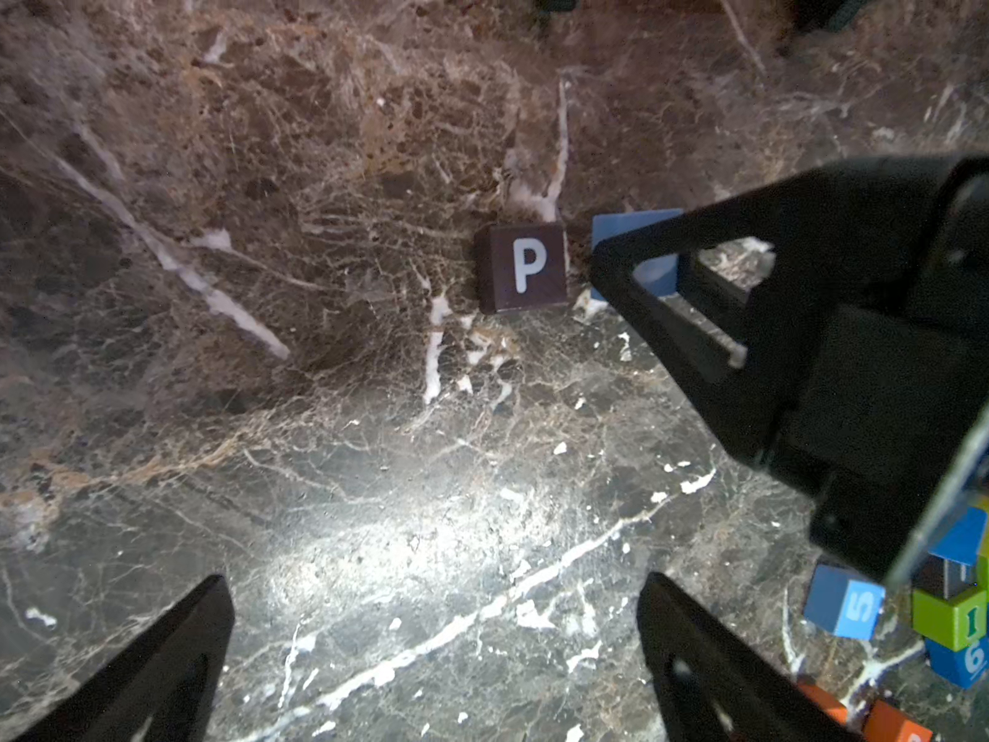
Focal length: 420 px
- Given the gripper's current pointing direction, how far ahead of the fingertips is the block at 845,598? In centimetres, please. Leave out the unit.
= 8.0
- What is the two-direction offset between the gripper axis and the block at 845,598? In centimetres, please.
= right: 21.7, down: 11.5
